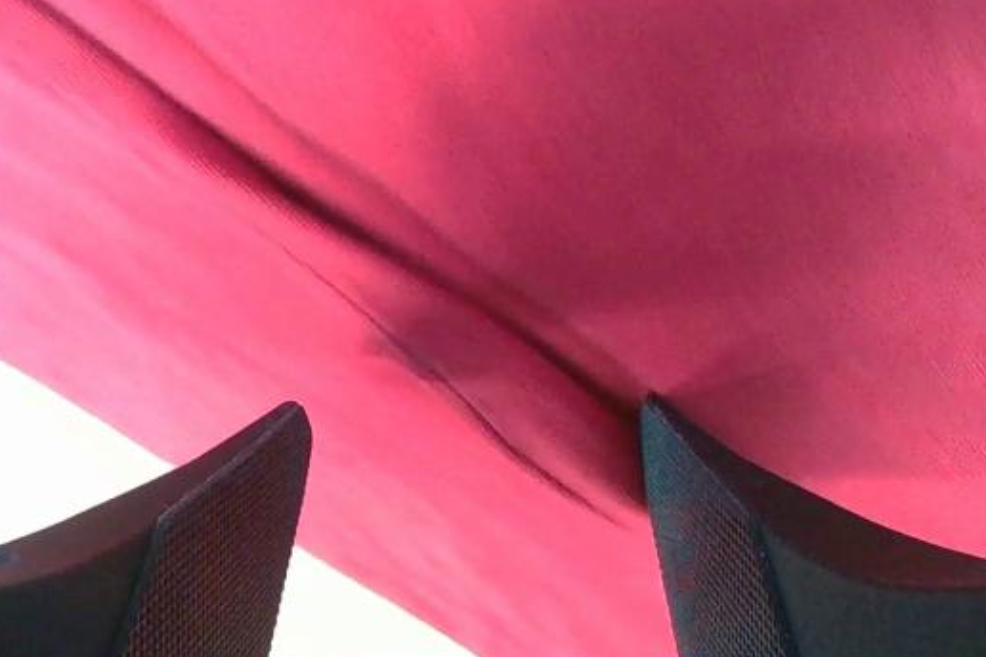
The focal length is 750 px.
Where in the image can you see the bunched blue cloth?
I can't tell, because I don't see any bunched blue cloth.
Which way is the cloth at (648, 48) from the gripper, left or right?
Right
